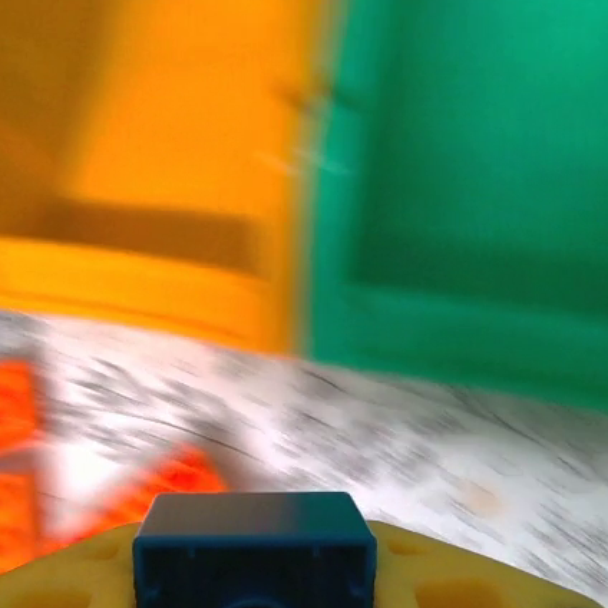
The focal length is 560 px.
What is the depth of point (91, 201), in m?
0.221
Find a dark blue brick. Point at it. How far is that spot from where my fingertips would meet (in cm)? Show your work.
Where the fingertips would meet: at (252, 549), depth ≈ 9.3 cm
Dark blue brick: at (255, 581), depth ≈ 7.0 cm
Ahead = object depth - fingertip depth = 7.0 - 9.3 = -2.3 cm
Right of the fingertips ≈ 0.0 cm
Down from the fingertips ≈ -0.5 cm
Distance = √(ahead² + right² + down²) = √((-2.3)² + 0.0² + (-0.5)²) = 2.4 cm
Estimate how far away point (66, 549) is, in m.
0.081
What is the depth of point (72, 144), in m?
0.223
